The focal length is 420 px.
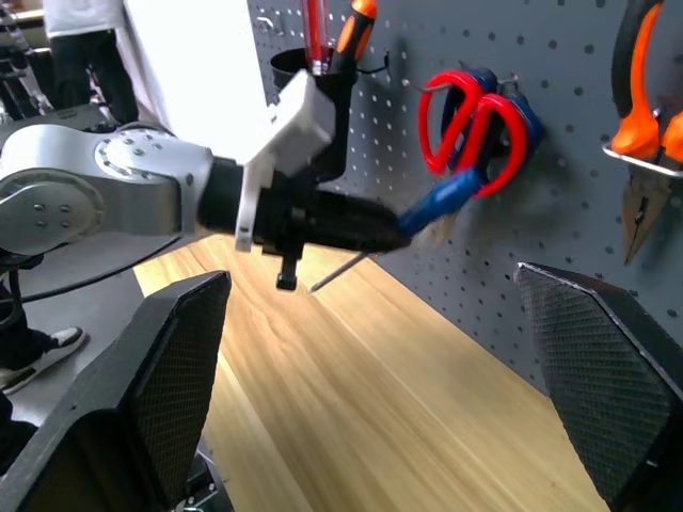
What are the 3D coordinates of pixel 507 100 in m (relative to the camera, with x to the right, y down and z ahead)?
(0.116, -0.104, 0.281)

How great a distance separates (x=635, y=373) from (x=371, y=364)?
1.330 feet

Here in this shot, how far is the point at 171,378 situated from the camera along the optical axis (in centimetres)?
6.9

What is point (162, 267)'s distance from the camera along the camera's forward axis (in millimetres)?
656

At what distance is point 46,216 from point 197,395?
225mm

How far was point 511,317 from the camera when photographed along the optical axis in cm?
43.2

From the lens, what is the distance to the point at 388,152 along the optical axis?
489 mm

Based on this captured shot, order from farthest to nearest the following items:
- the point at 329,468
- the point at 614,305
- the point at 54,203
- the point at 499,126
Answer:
the point at 329,468
the point at 499,126
the point at 54,203
the point at 614,305

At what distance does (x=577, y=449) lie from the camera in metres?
0.080

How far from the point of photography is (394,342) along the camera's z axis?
47.6 cm

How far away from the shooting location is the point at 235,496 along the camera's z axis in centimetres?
36.3

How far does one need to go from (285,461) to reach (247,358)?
5.36 inches

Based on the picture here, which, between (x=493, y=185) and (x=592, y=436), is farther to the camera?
(x=493, y=185)

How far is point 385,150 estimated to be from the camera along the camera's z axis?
49.1 cm

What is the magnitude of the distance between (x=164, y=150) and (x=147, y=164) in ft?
0.057

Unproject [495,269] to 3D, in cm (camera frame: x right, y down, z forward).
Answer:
(15.7, 1.4, 40.9)

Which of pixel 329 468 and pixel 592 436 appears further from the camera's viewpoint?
pixel 329 468

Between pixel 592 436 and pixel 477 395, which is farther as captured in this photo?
pixel 477 395

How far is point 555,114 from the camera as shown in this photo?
0.287 metres

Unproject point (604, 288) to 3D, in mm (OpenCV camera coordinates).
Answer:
(50, 6, 77)

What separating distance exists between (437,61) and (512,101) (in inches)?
4.05

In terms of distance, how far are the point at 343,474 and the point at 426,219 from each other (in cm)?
23.4

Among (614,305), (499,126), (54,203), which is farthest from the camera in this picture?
(499,126)
